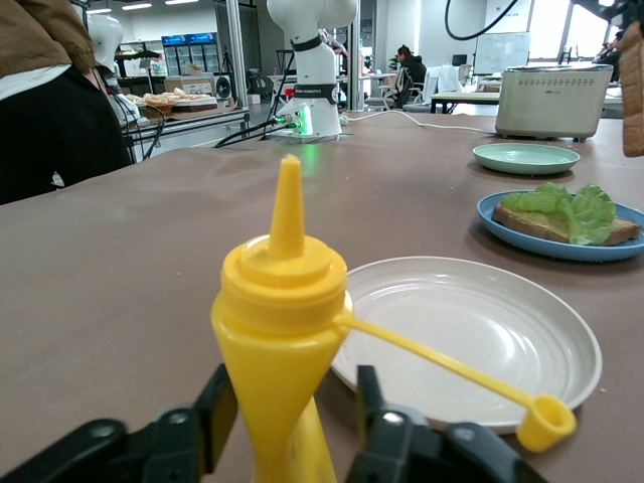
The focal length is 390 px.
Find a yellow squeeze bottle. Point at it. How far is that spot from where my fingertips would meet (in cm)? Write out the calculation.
Where the fingertips would meet: at (298, 384), depth ≈ 16.4 cm
Yellow squeeze bottle: at (280, 299), depth ≈ 10.3 cm
Ahead = object depth - fingertip depth = 10.3 - 16.4 = -6.1 cm
Right of the fingertips ≈ -0.1 cm
Down from the fingertips ≈ -4.5 cm
Total distance = √(ahead² + right² + down²) = √((-6.1)² + (-0.1)² + (-4.5)²) = 7.6 cm
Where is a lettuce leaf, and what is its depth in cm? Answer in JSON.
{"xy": [589, 210], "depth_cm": 45.8}
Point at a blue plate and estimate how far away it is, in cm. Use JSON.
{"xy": [629, 249], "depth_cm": 39.3}
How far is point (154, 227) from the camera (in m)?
0.527
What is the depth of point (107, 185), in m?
0.719
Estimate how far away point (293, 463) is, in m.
0.139
